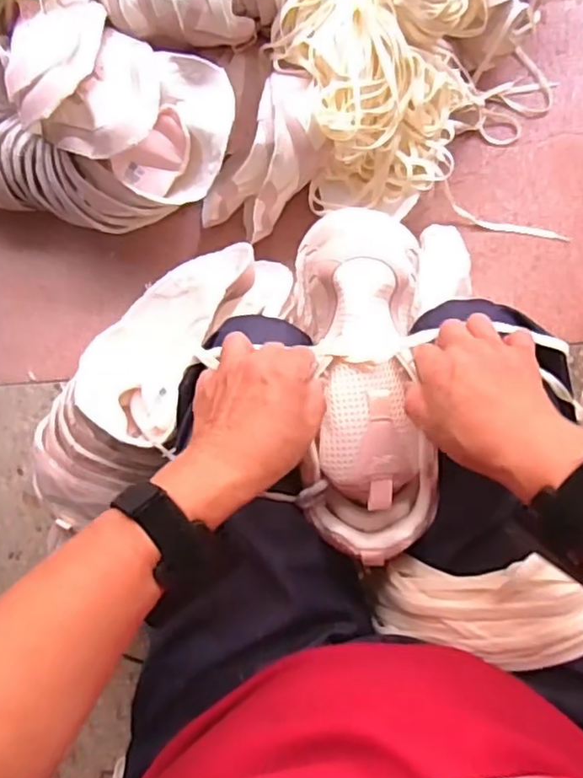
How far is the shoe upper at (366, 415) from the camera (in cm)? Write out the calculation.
Edge pixels: (359, 209), (370, 566)
Physical size ≈ 26.7 cm
Size in the image = √((370 − 359)² + (566 − 209)²) = 357 px
Focal length ≈ 640 px
Depth = focal length × physical size ÷ size in the image = 640 × 26.7 ÷ 357 = 47.9 cm
